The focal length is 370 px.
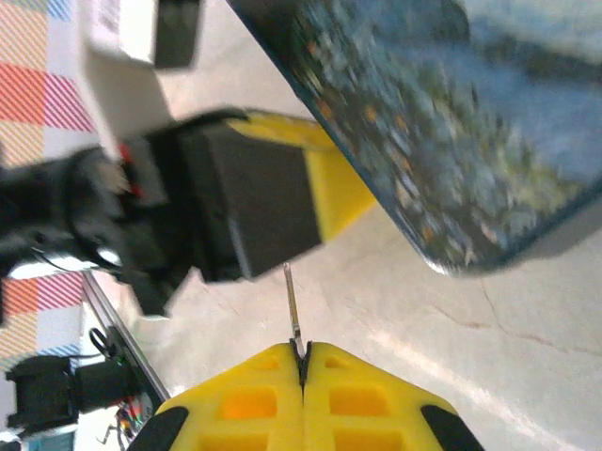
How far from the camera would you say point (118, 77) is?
0.137m

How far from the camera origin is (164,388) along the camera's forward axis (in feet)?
1.415

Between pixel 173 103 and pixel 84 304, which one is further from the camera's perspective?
pixel 84 304

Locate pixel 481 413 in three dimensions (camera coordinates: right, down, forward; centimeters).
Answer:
(8.1, 8.3, 16.1)

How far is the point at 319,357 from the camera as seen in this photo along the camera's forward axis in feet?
0.268

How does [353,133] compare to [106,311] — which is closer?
[353,133]

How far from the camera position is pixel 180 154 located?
0.135 m

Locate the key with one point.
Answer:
[292, 299]

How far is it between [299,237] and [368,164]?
3.8 centimetres

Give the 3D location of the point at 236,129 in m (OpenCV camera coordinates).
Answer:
(-0.022, -0.035, 0.132)

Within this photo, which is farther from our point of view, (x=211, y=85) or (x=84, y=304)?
(x=84, y=304)

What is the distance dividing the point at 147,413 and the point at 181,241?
404 millimetres

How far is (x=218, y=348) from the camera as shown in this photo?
0.333 meters

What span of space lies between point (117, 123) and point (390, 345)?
0.166 meters

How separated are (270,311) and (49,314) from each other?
0.646 metres

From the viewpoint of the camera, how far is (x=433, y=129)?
0.099 meters

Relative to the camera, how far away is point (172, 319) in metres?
0.410

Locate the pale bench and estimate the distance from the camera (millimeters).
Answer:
(451,338), 171 millimeters

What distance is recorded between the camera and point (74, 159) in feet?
0.530
